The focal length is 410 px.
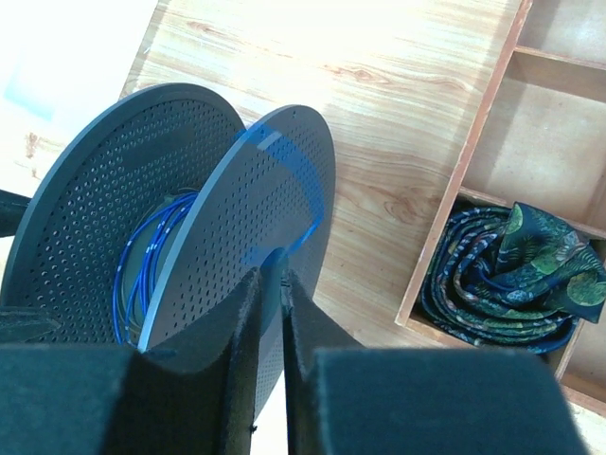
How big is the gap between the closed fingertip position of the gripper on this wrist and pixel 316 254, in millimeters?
88

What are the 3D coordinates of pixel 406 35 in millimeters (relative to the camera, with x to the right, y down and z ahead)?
(76, -140, 298)

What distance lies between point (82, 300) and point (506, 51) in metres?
0.255

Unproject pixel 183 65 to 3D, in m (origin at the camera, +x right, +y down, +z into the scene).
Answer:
(-0.106, -0.143, 0.355)

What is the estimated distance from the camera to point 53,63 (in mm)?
400

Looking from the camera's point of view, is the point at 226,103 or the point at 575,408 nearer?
the point at 226,103

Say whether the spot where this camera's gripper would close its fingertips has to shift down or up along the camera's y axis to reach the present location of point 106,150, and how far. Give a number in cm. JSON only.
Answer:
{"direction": "up", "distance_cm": 5.0}

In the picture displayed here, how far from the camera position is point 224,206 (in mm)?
141

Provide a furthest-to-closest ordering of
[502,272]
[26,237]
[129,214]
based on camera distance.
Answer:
[502,272], [129,214], [26,237]

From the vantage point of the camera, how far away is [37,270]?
147mm

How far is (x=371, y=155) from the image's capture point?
304 millimetres

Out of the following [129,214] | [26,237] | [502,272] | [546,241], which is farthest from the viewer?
[502,272]

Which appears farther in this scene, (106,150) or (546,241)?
(546,241)

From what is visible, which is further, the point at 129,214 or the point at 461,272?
the point at 461,272

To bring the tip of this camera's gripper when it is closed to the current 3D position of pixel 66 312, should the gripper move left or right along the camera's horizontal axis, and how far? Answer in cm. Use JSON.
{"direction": "left", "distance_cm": 8.6}

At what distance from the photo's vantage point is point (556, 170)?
0.869 ft

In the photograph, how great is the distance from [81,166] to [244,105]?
0.659 feet

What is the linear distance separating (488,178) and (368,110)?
0.097 m

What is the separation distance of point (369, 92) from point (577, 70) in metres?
0.129

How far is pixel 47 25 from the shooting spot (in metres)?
0.404

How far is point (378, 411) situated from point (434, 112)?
29.1 cm

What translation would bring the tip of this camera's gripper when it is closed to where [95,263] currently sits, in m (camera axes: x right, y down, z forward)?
(-0.078, -0.003, 0.021)

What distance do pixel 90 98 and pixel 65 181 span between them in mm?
281

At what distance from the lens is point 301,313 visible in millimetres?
99

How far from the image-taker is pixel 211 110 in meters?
0.208

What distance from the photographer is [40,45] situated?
0.406 metres

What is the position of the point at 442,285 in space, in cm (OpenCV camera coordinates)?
(8.0, 3.4, 23.7)
